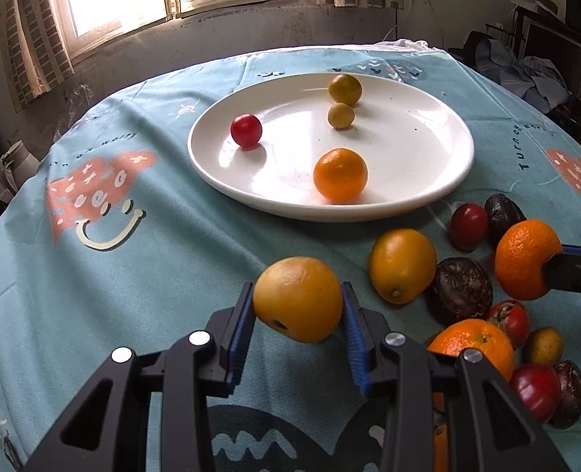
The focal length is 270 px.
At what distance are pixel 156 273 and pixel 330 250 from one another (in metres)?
0.11

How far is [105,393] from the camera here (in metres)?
0.05

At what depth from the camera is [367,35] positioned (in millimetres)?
862

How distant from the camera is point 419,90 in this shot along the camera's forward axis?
24.4cm

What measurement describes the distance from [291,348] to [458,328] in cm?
8.2

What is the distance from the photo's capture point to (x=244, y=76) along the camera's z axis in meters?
0.41

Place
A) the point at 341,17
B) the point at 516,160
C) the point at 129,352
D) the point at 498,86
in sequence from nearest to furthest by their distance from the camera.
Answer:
the point at 129,352
the point at 516,160
the point at 498,86
the point at 341,17

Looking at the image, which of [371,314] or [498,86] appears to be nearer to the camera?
[371,314]

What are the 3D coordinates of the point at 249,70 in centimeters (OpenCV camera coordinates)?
(-8.0, -31.1, 42.7)

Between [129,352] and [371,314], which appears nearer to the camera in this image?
[129,352]

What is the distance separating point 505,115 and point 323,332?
375mm

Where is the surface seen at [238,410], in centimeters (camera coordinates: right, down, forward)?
(-2.5, 8.5, 10.7)

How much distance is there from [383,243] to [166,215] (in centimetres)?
15.2

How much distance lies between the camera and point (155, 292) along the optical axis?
150 mm

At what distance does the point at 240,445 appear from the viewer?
0.10 m

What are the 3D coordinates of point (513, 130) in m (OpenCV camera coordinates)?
(0.279, -0.127, 0.224)

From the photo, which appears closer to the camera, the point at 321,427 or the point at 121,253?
the point at 321,427

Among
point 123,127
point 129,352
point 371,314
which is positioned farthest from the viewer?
point 123,127

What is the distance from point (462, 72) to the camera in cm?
33.8

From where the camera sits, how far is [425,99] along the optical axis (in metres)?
0.24

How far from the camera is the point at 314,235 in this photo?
0.17 meters

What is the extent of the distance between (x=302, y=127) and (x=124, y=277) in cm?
21.1

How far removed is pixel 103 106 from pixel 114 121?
191 millimetres
